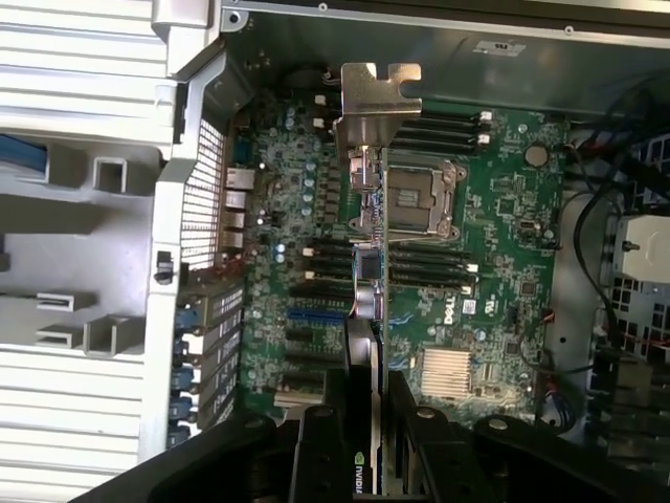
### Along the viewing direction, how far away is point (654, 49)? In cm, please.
23.8 centimeters

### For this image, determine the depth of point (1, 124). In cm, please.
40.4 centimeters

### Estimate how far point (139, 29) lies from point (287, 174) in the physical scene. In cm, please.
20.6 centimeters

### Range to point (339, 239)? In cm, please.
38.0 centimeters

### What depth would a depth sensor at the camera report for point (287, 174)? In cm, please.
38.1 centimeters

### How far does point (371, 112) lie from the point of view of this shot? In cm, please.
14.1 centimeters

